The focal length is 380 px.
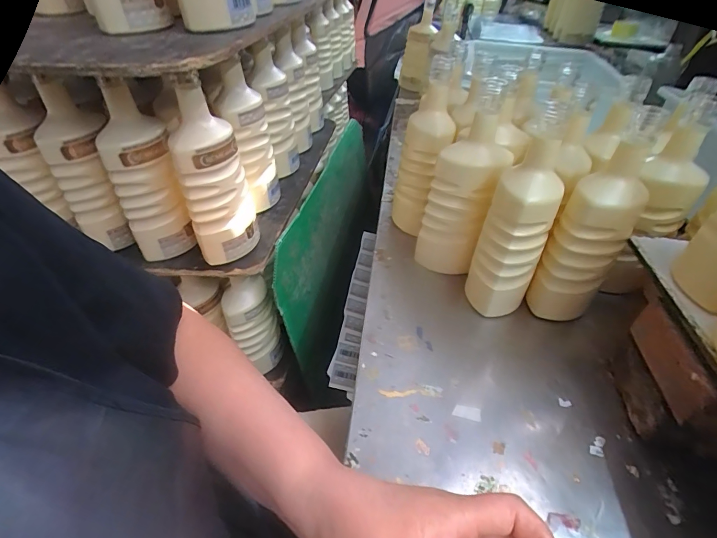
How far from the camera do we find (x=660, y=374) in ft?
1.156

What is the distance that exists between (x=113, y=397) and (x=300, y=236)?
452 millimetres

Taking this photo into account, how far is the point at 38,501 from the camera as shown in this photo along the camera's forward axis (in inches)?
6.15

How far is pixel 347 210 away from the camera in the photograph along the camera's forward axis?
849 millimetres

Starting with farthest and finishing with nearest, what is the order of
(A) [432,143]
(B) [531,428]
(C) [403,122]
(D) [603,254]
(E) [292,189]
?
(C) [403,122] → (E) [292,189] → (A) [432,143] → (D) [603,254] → (B) [531,428]

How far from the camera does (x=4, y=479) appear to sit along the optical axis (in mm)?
151

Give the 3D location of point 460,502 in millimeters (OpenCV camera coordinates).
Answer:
(60, 138, 226)

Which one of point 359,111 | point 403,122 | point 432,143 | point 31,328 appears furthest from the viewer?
point 359,111

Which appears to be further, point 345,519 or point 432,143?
point 432,143

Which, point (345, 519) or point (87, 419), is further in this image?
point (345, 519)

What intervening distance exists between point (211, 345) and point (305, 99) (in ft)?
1.773

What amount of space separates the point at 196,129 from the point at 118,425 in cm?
33.8

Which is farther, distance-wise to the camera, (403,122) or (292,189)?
(403,122)

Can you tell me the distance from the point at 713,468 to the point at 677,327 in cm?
12.4

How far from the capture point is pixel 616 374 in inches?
16.61

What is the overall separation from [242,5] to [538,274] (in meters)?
0.467

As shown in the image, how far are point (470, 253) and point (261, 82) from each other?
1.367ft

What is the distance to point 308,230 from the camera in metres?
0.670

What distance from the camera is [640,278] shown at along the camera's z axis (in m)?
0.508

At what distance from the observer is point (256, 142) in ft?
1.840

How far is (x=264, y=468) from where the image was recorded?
0.255 m

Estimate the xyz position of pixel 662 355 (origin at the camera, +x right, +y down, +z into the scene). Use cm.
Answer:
(28.1, 8.0, 35.3)

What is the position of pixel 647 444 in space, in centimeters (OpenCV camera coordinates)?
(27.8, 16.8, 36.7)
